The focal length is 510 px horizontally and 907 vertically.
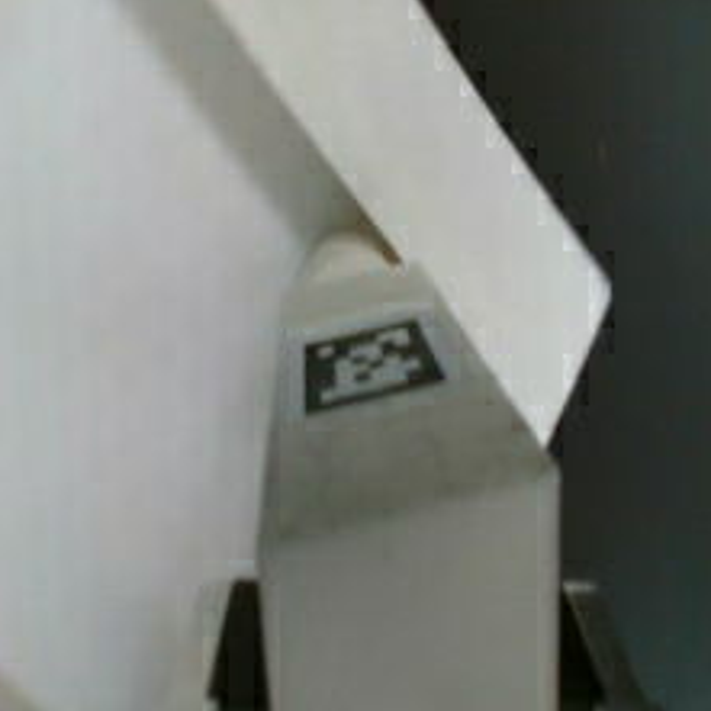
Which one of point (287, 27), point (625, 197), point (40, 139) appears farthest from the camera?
point (625, 197)

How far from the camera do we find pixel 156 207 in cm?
13.5

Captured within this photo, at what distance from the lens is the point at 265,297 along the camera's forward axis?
5.57 inches

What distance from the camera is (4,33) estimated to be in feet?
0.413

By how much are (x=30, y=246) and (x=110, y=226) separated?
21 mm

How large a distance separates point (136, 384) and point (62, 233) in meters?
0.029

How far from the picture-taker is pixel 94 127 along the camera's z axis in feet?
0.430

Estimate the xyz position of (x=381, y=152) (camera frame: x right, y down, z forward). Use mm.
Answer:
(6, -26, 113)

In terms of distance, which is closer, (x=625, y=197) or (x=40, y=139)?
(x=40, y=139)

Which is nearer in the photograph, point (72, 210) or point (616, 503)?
point (72, 210)

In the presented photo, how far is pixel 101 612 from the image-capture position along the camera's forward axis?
150 mm

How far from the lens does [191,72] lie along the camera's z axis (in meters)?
0.131

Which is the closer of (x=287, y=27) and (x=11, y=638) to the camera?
(x=287, y=27)

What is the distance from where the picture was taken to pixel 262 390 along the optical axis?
0.145 meters

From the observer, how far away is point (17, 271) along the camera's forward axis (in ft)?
0.441

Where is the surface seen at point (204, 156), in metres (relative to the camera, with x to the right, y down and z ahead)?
(-0.040, -0.030, 0.134)

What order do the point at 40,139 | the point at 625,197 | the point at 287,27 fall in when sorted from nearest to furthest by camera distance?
the point at 287,27 < the point at 40,139 < the point at 625,197

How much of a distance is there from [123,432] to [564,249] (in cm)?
12.0

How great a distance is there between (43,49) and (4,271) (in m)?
0.034

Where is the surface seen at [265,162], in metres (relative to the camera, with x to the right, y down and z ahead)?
(-0.024, -0.029, 0.136)

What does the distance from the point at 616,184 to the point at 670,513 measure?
0.066 meters

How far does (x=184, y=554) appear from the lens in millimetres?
150
